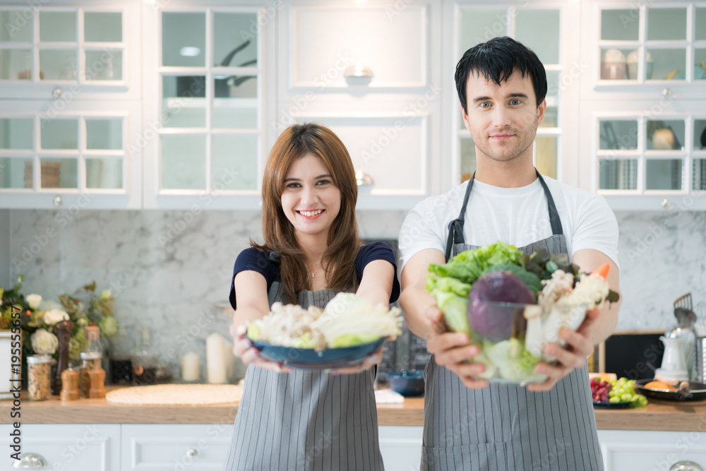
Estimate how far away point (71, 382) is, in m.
2.250
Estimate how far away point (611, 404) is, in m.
2.068
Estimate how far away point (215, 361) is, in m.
2.572
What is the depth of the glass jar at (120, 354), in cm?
268.0
